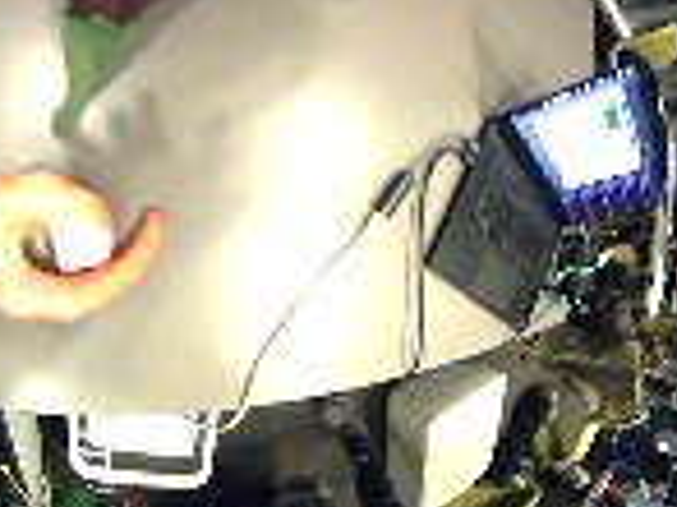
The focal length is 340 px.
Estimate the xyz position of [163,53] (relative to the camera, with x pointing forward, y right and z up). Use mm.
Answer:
(241, -152, 165)

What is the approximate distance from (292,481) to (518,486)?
166.4 cm

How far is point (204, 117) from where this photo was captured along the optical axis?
27.6cm

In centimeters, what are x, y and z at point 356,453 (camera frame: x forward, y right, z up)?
(113.6, 6.2, -70.5)

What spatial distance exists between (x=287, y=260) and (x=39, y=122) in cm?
25.9

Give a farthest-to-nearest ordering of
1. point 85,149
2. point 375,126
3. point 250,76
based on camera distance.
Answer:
1. point 375,126
2. point 250,76
3. point 85,149

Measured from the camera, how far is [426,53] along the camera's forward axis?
0.39 meters

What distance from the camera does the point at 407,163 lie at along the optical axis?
0.41 meters

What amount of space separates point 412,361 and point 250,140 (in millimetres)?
372

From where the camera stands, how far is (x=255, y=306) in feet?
1.12

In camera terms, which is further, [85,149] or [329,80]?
[329,80]

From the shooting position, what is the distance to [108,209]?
23.3 centimetres

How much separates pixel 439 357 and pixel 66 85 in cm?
57.3

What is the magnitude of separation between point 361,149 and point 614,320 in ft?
4.37

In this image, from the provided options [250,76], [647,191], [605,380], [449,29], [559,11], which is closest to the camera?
[250,76]

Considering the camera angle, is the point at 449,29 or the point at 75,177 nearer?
the point at 75,177

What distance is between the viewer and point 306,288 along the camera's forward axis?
36.8 cm

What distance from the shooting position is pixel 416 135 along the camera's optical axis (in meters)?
0.41

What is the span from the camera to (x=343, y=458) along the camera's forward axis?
1.36m

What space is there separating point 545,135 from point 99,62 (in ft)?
1.88

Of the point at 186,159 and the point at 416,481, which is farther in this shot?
the point at 416,481

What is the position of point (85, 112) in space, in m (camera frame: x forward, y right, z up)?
(0.222, -0.206, 0.105)

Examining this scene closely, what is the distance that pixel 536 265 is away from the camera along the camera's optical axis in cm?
62.2
